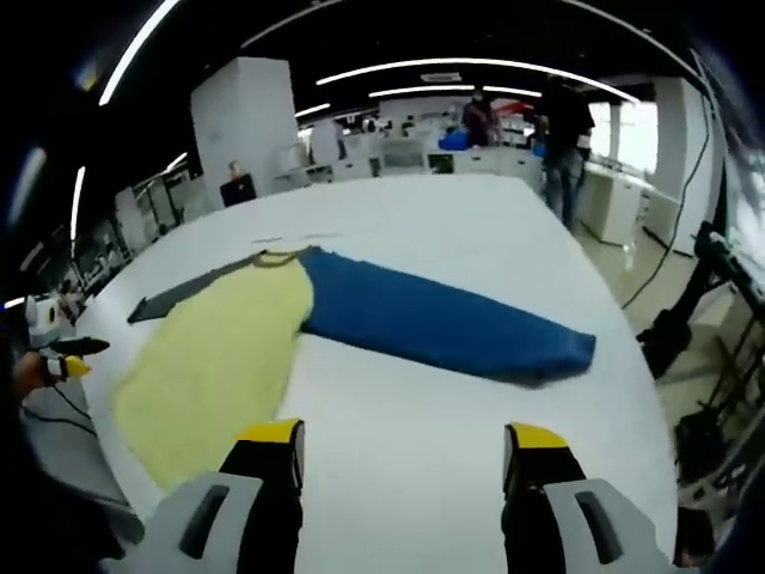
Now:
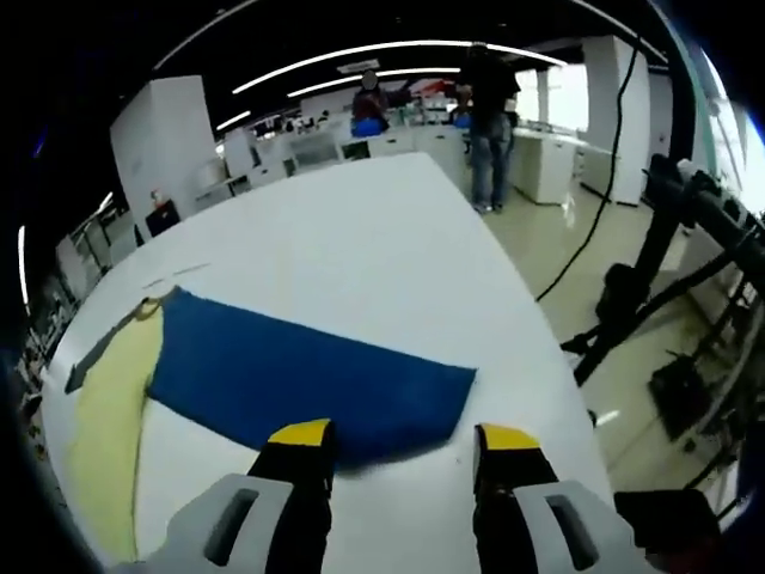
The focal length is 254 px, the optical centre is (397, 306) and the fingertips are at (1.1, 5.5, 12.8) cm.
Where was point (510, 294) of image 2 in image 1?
[603, 300]
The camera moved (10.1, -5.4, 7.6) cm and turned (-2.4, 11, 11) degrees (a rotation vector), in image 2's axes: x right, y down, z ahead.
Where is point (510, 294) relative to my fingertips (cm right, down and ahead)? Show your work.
Same point in image 1: (603, 300)
Lens distortion: too large to triangulate
Depth ≈ 21.3 cm
Right of the camera ≈ 10.3 cm
Down from the camera ≈ -1.1 cm
From the fingertips = (right, down, depth) - fingertips = (10.3, -1.1, 21.3) - (1.1, 5.5, 12.8) = (9.2, -6.6, 8.5) cm
Would the fingertips close on that exact spot? no
